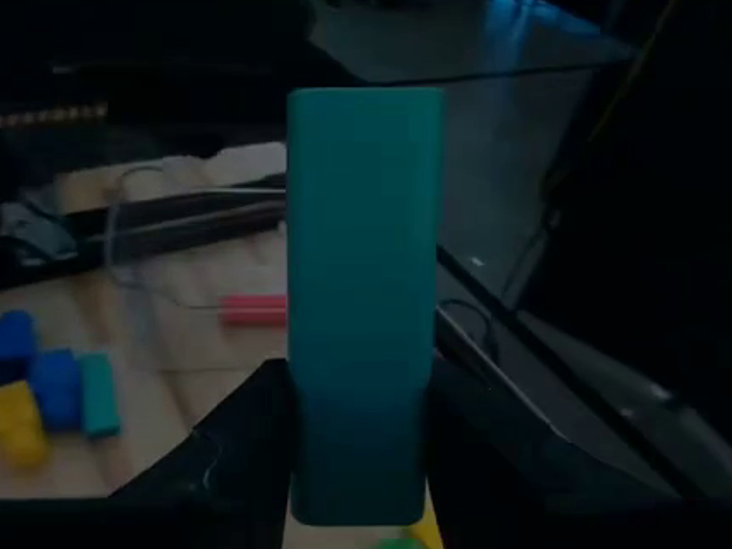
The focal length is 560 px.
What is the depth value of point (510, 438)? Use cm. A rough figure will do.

7 centimetres

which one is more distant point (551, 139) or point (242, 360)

point (551, 139)

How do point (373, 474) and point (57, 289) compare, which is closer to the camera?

point (373, 474)

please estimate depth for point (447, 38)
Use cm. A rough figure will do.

425 centimetres

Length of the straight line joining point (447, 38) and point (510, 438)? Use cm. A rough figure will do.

457 centimetres

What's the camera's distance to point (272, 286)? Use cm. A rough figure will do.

57 centimetres

